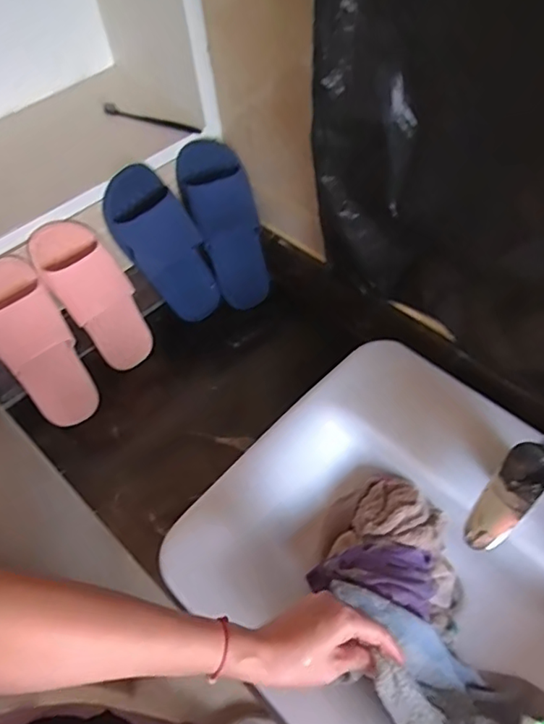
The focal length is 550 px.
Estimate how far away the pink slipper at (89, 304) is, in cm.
85.1
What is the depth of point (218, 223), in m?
0.88
